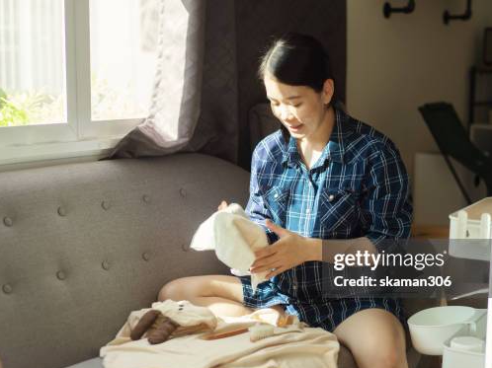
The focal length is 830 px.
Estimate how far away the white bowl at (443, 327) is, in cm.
192.2
